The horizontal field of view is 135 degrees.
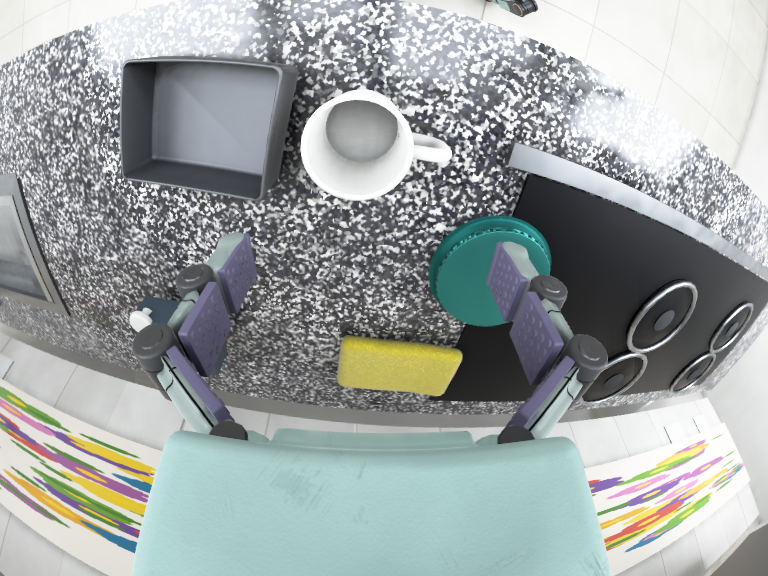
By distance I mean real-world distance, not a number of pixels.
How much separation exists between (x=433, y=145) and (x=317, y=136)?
99 mm

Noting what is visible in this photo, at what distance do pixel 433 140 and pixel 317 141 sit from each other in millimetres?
100

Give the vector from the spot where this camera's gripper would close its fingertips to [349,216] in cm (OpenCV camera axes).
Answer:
(-3.3, -6.3, 20.5)

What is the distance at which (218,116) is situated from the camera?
0.859ft

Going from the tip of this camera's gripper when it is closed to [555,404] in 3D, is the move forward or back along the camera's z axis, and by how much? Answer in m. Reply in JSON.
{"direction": "back", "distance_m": 0.064}

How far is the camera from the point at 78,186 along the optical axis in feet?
0.938

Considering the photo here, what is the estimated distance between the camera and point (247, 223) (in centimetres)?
34.4

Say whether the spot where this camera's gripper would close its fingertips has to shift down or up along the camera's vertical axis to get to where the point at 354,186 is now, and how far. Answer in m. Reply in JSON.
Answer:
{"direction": "up", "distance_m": 0.067}

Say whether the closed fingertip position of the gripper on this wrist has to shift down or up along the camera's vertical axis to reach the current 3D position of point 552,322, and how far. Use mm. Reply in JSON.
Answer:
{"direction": "down", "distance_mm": 25}

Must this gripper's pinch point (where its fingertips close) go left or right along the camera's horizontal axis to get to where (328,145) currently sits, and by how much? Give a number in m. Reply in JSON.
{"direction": "left", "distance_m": 0.047}

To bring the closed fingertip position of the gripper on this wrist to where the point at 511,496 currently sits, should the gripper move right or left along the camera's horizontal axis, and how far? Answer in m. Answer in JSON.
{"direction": "right", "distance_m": 0.025}

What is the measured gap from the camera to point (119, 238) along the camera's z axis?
0.342 meters

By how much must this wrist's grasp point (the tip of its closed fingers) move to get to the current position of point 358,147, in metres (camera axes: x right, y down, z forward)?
(-0.020, -0.121, 0.152)

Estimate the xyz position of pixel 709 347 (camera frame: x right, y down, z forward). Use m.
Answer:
(0.848, 0.155, 0.531)

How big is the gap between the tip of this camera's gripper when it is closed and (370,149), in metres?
0.194

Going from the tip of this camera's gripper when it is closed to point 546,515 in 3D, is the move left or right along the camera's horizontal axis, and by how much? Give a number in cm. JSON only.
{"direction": "right", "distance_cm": 3.0}

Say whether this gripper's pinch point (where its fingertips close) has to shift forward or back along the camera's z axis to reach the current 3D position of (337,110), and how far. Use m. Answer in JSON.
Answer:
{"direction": "forward", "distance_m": 0.128}

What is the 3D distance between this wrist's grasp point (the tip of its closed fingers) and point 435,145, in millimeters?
168

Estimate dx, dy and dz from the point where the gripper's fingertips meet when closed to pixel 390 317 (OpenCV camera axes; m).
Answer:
(0.014, 0.054, 0.299)

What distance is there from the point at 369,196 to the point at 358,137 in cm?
9.0
